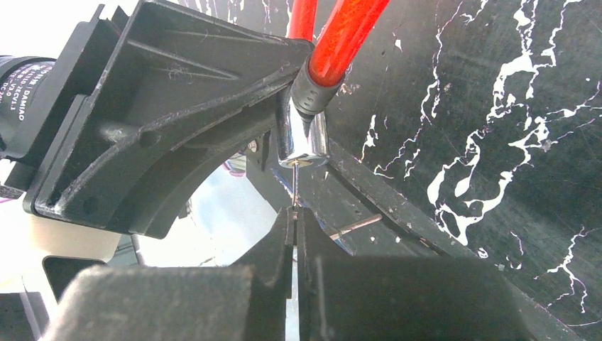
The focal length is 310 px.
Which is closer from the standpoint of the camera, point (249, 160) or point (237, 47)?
point (237, 47)

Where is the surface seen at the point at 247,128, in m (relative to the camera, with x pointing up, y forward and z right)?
(0.023, 0.161, -0.028)

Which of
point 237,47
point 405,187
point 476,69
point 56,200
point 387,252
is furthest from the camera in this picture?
point 387,252

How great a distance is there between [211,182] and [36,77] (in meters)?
0.539

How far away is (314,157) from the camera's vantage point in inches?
5.38

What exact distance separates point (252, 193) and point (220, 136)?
328 millimetres

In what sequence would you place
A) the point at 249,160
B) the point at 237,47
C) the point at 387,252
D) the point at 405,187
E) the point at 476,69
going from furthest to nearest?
the point at 249,160, the point at 387,252, the point at 405,187, the point at 476,69, the point at 237,47

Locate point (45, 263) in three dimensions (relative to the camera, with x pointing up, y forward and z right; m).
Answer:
(-0.039, 0.130, -0.109)

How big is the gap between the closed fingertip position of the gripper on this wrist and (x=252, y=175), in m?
0.321

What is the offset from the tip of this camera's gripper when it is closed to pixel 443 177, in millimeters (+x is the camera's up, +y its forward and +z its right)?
(17, 47, 93)

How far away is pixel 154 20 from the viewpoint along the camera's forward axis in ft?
0.447

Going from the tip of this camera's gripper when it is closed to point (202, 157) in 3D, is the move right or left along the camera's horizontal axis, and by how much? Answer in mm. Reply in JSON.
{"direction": "left", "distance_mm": 50}

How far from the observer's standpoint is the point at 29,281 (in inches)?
4.85

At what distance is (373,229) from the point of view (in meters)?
0.272

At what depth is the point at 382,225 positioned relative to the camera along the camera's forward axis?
262mm

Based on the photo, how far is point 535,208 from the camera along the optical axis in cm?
15.6

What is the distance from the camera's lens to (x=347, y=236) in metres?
0.303

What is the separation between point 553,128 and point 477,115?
36mm

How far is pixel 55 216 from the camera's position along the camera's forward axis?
0.362 feet

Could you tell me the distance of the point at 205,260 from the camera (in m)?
0.852

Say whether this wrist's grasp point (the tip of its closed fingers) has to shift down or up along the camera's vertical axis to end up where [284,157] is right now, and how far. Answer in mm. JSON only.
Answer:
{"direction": "up", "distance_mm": 26}

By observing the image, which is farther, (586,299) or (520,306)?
(520,306)

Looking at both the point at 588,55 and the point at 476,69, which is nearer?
the point at 588,55

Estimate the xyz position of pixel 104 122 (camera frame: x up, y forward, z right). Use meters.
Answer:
(0.020, 0.122, -0.079)

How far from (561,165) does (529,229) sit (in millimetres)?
38

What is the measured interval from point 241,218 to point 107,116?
0.451 m

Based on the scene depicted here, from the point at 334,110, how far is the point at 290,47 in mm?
135
